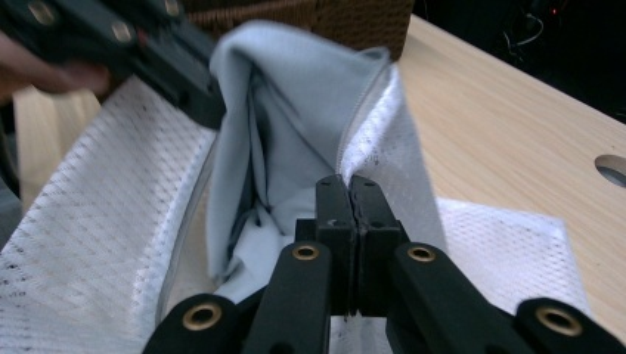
Depth of pixel (x=452, y=52) from the viewer, in metres? Round it. Answer in JSON.
Answer:
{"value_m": 0.48}
How far back from the lens is pixel (x=533, y=213), in metres? Round it. Answer in JSON.
Answer:
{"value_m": 0.29}
Pixel (x=508, y=173) and pixel (x=47, y=247): which one is nearer to the camera? Answer in JSON.
Answer:
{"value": "pixel (x=47, y=247)"}
Camera distance of pixel (x=30, y=230), in metres? Round it. Answer in JSON.
Answer:
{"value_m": 0.14}
